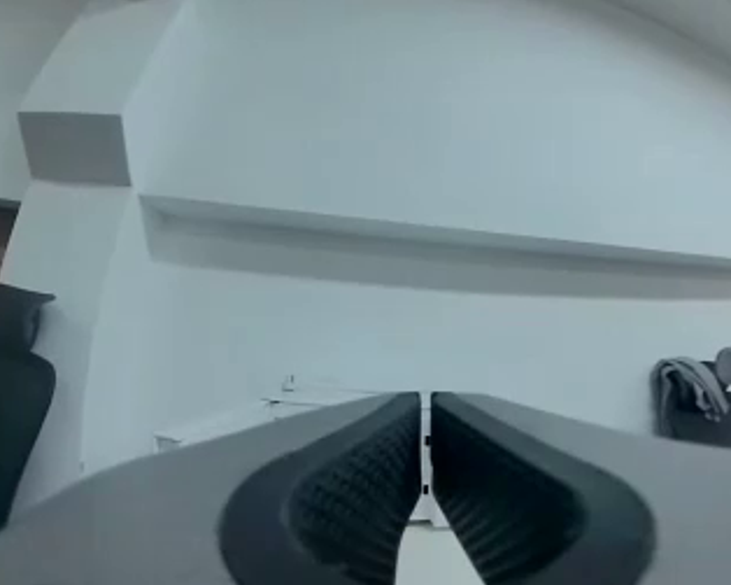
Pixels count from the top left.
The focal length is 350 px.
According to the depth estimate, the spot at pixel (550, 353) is 107.0 cm from the camera.
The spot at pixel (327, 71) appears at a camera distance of 102.8 cm.
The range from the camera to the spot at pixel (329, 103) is 100.2 cm.
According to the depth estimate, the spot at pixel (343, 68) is 103.5 cm from the camera.
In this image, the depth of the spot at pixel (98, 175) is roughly 86.7 cm.
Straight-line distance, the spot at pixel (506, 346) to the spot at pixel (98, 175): 131.9 cm.
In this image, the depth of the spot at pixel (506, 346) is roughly 106.8 cm.
